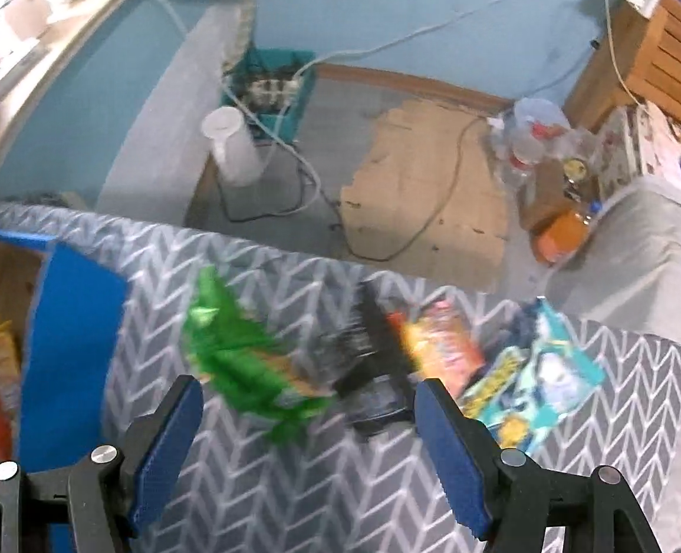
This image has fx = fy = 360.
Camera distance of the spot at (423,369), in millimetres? The range from the camera to the spot at (423,369) is 214 mm.
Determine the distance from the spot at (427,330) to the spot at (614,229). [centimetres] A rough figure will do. Taking depth into account, the spot at (427,330) and the spot at (614,229) are 83 cm apart.
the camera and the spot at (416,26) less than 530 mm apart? No
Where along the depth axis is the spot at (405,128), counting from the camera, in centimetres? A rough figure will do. The depth of the spot at (405,128) is 117 cm.
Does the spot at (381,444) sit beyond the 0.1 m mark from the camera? Yes
